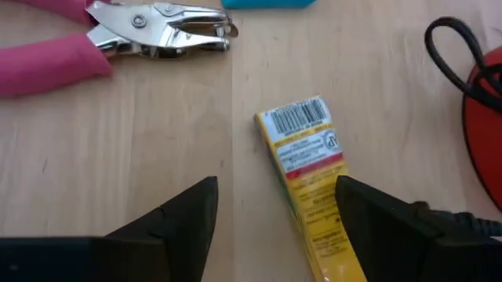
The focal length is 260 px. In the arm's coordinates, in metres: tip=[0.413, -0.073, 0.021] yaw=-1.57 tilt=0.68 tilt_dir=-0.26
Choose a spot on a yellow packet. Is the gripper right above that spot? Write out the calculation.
Yellow packet: at (295, 125)
Going straight down, the gripper lands at: (267, 190)
Gap right in the image ≈ 0.008 m
Gap up in the image ≈ 0.027 m
Image right, in the arm's axes = (cos(yaw), sin(yaw)) = (cos(-1.57), sin(-1.57)) = (0.001, -1.000)
Image up, in the arm's axes = (-sin(yaw), cos(yaw)) = (1.000, 0.001)
Move = gap right × image right + gap up × image up = 0.008 × (0.001, -1.000) + 0.027 × (1.000, 0.001) = (0.027, -0.008) m
Target = tip + move = (0.413, -0.073) + (0.027, -0.008) = (0.440, -0.081) m
Length of the move = √(0.027² + (-0.008)²) = 0.028 m
Lined up (within 0.02 m)? 0.028 ≥ 0.02, so no
